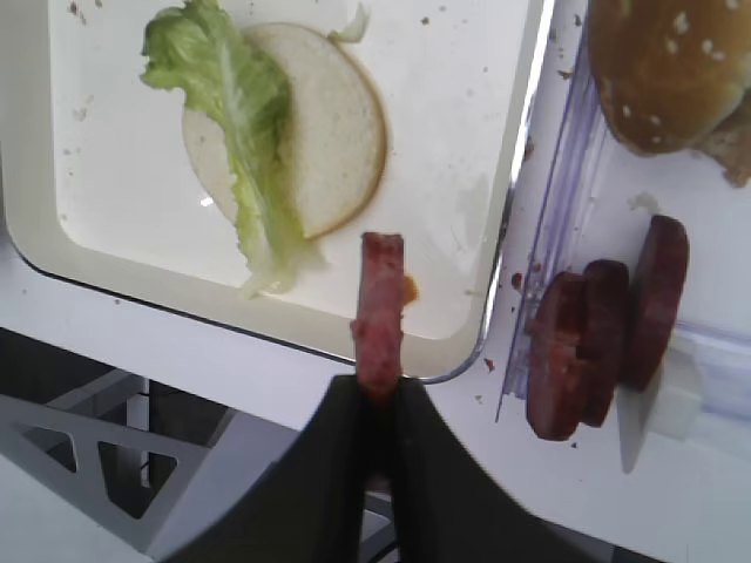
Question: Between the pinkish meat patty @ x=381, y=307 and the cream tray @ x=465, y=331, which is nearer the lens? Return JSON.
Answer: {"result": "pinkish meat patty"}

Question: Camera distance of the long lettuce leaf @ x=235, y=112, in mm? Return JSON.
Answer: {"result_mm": 218}

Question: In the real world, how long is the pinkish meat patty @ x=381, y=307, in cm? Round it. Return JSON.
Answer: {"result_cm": 4}

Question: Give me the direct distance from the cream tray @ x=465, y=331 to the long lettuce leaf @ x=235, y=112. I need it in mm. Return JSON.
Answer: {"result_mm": 131}

